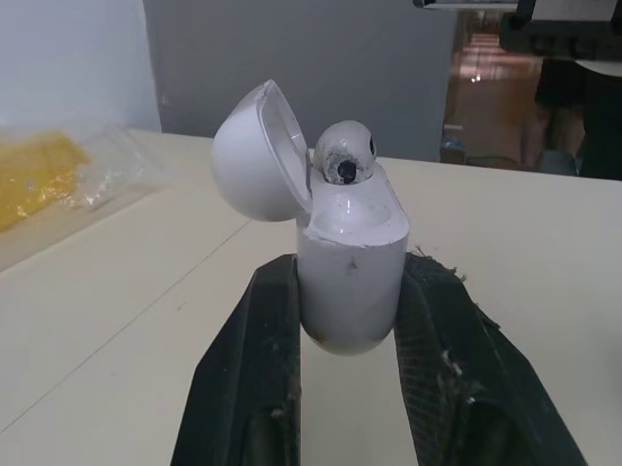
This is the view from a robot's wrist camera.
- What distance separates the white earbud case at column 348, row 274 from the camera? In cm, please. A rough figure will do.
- About 8 cm.
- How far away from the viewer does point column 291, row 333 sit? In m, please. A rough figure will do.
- About 0.07 m.
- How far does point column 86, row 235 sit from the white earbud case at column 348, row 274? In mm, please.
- About 403 mm.
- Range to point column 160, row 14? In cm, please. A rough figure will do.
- About 75 cm.
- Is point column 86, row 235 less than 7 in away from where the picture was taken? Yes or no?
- No.
